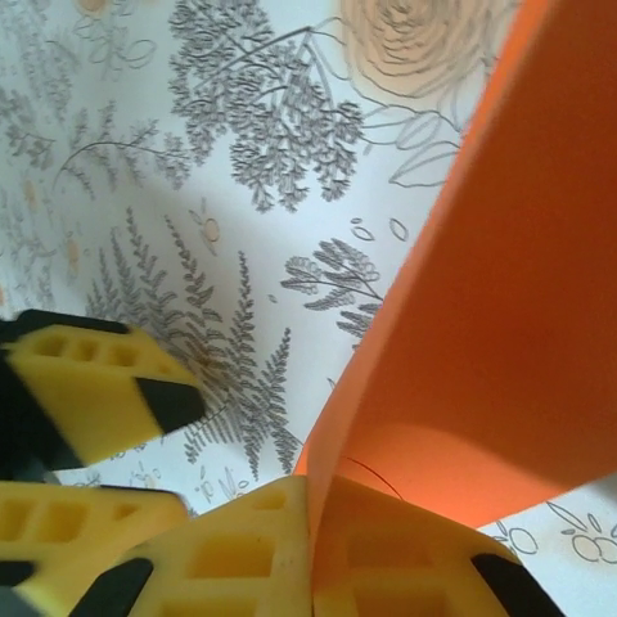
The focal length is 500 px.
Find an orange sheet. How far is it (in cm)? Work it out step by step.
Position in the image: (534, 356)
Opposite edges: (505, 52), (505, 514)
Apparent size = 514 - 52 = 462 px
True size ≈ 9.0 cm
Distance = focal length * true size / apparent size = 500 * 9.0 / 462 = 9.7 cm
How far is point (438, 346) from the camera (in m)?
0.101
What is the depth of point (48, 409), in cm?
16.8
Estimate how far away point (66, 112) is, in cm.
22.3
